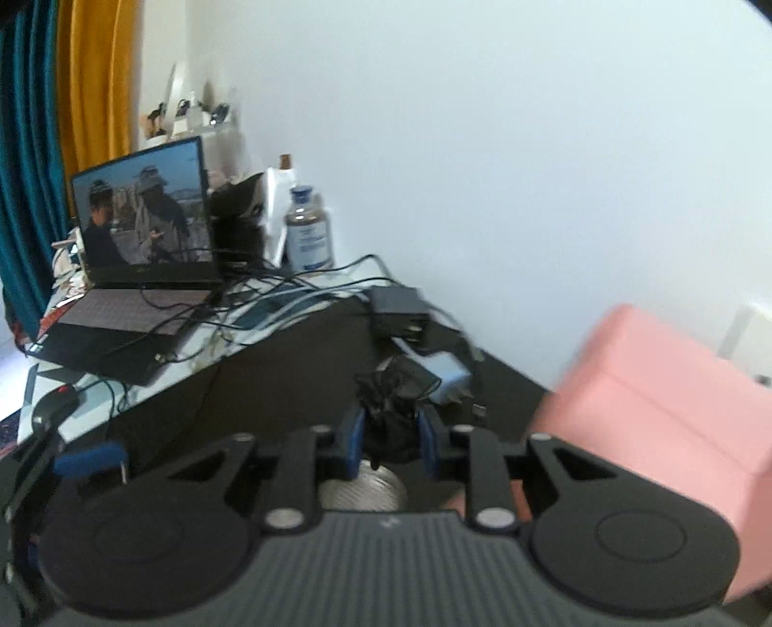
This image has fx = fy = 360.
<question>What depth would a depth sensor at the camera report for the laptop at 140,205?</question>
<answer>I'd say 18.8 inches.</answer>
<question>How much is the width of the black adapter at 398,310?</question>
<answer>It measures about 2.6 inches.</answer>
